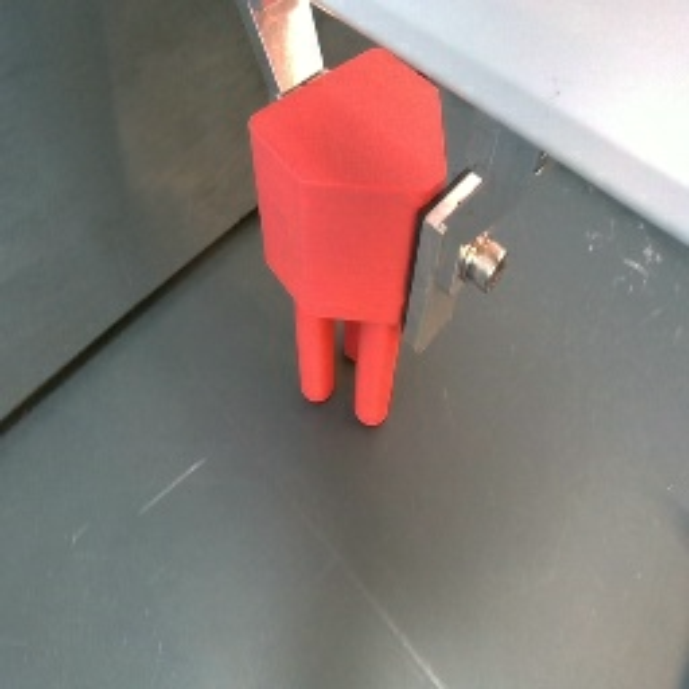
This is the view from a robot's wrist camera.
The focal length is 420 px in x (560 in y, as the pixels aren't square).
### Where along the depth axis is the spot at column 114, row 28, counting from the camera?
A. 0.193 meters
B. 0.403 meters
A

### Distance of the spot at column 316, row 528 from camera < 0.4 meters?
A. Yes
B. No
A

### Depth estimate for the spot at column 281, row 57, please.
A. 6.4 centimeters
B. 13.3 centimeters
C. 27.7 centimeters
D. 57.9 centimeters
B

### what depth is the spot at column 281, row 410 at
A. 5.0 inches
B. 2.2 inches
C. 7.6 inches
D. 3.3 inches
C

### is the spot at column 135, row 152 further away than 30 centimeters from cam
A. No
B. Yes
A

